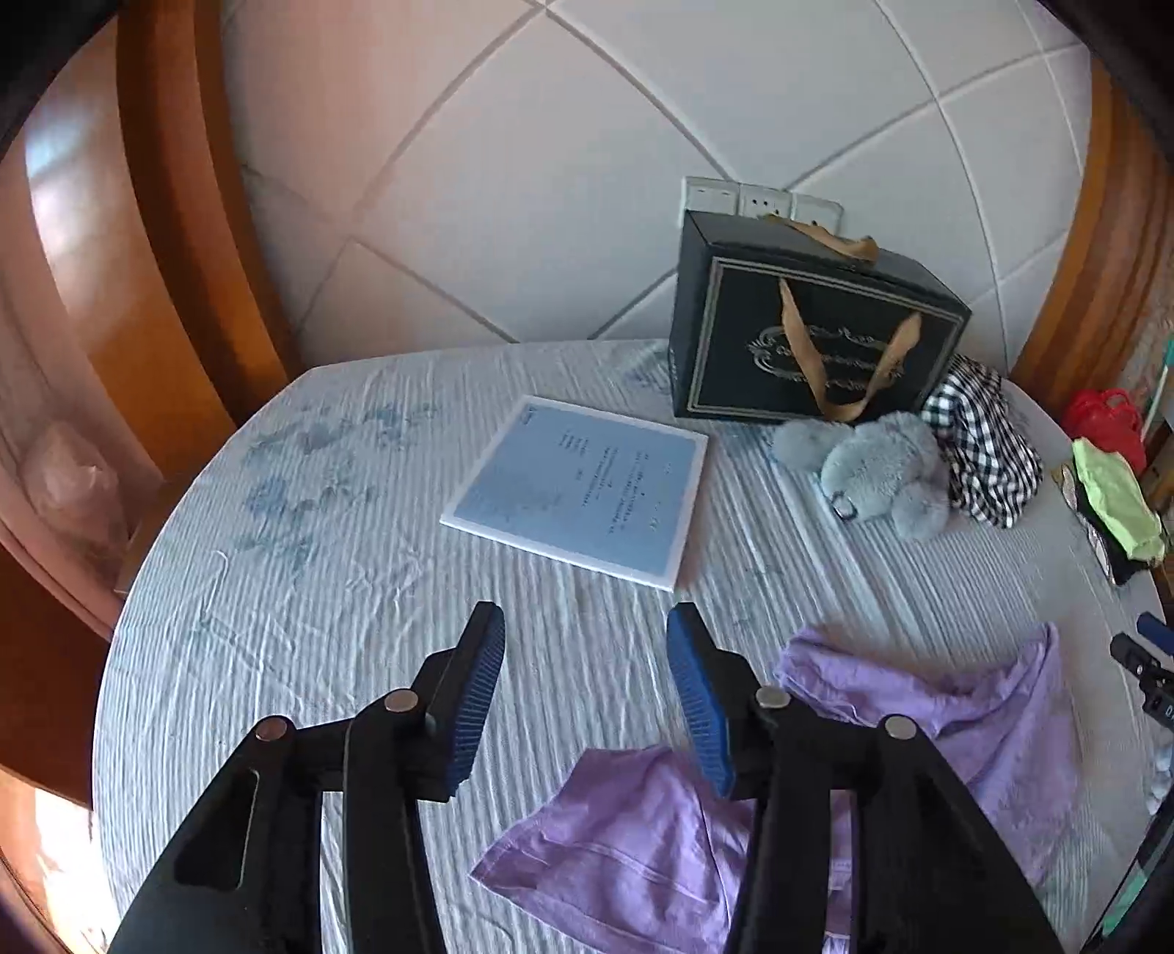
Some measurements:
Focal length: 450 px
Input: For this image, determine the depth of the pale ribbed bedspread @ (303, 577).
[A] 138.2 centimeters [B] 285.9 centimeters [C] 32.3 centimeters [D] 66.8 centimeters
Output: C
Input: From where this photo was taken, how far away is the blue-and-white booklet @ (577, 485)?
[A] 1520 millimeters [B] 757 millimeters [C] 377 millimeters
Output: C
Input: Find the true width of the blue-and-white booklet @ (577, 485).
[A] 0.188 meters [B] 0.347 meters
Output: A
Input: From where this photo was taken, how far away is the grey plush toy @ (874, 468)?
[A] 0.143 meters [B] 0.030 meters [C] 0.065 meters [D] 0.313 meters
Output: D
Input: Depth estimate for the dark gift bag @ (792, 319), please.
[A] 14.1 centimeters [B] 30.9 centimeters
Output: B
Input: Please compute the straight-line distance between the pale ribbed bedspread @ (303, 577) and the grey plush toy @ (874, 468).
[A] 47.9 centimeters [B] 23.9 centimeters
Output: A
